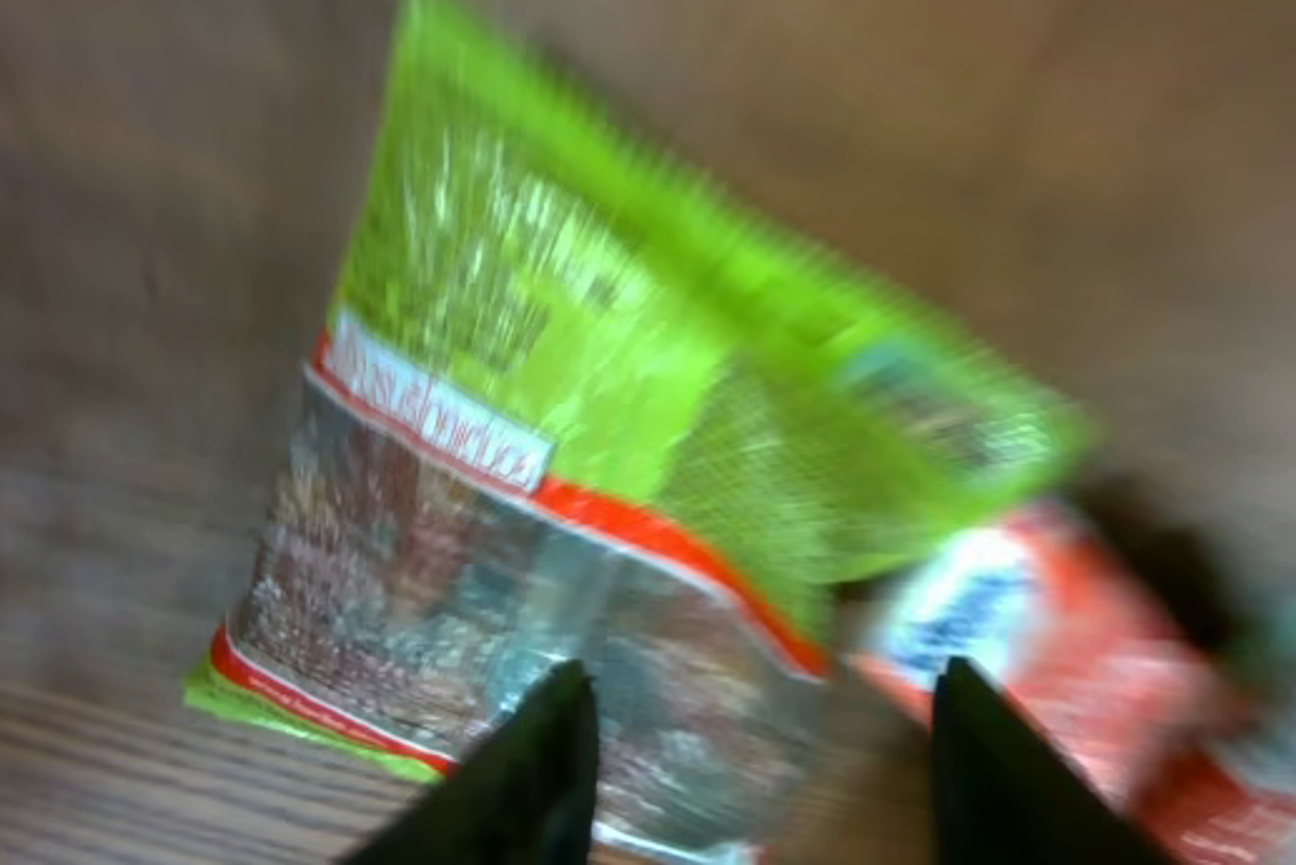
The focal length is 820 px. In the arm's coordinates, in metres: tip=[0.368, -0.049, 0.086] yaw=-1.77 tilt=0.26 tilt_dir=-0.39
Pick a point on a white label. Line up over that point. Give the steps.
White label: pixel (407, 397)
Spot straight below the gripper: (749, 554)
Offset right in the picture ≈ -0.061 m
Offset up in the picture ≈ 0.025 m
Picture right, in the arm's axes = (cos(yaw), sin(yaw)) = (cos(-1.77), sin(-1.77)) = (-0.198, -0.980)
Picture up, in the arm's axes = (-sin(yaw), cos(yaw)) = (0.980, -0.198)
Move = offset right × picture right + offset up × picture up = -0.061 × (-0.198, -0.980) + 0.025 × (0.980, -0.198) = (0.037, 0.055) m
New position = tip + move = (0.368, -0.049) + (0.037, 0.055) = (0.405, 0.006) m
Distance to move = √(0.037² + 0.055²) = 0.066 m
Already lined up (within 0.02 m)? 0.066 ≥ 0.02, so no
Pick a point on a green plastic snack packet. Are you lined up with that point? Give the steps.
Green plastic snack packet: pixel (648, 427)
Spot straight below the gripper: (749, 554)
Offset right in the picture ≈ -0.018 m
Offset up in the picture ≈ 0.022 m
Picture right, in the arm's axes = (cos(yaw), sin(yaw)) = (cos(-1.77), sin(-1.77)) = (-0.198, -0.980)
Picture up, in the arm's axes = (-sin(yaw), cos(yaw)) = (0.980, -0.198)
Move = offset right × picture right + offset up × picture up = -0.018 × (-0.198, -0.980) + 0.022 × (0.980, -0.198) = (0.025, 0.013) m
New position = tip + move = (0.368, -0.049) + (0.025, 0.013) = (0.393, -0.036) m
Distance to move = √(0.025² + 0.013²) = 0.028 m
Lined up (within 0.02 m)? 0.028 ≥ 0.02, so no
